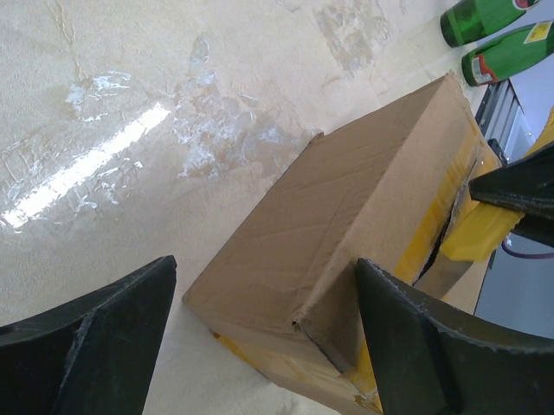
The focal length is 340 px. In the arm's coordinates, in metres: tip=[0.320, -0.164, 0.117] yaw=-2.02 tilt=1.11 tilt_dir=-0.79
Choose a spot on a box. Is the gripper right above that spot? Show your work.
Box: at (346, 207)
Going straight down, the gripper lands at: (180, 265)
Error right in the picture ≈ 0.045 m
Error up in the picture ≈ 0.029 m
Picture right, in the arm's axes = (cos(yaw), sin(yaw)) = (cos(-2.02), sin(-2.02)) = (-0.434, -0.901)
Picture up, in the arm's axes = (-sin(yaw), cos(yaw)) = (0.901, -0.434)
Move = error right · picture right + error up · picture up = 0.045 · (-0.434, -0.901) + 0.029 · (0.901, -0.434) = (0.007, -0.053) m
Goal = tip + move = (0.320, -0.164) + (0.007, -0.053) = (0.327, -0.217) m
Distance to move = √(0.007² + (-0.053)²) = 0.053 m
Lined up (within 0.02 m)? 0.053 ≥ 0.02, so no
